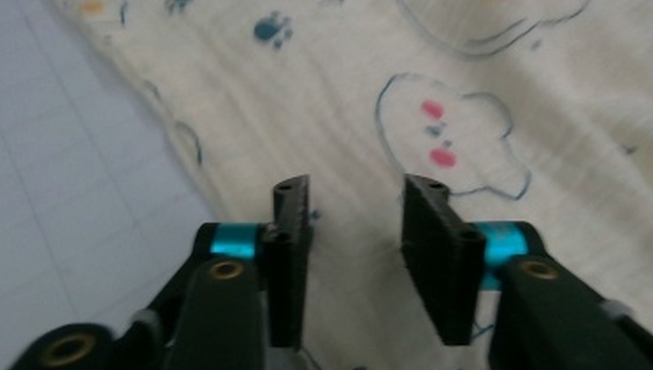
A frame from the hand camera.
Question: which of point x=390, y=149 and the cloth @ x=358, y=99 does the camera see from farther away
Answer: The cloth @ x=358, y=99.

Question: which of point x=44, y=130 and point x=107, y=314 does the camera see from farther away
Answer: Point x=44, y=130.

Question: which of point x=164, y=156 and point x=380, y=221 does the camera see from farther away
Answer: Point x=164, y=156.

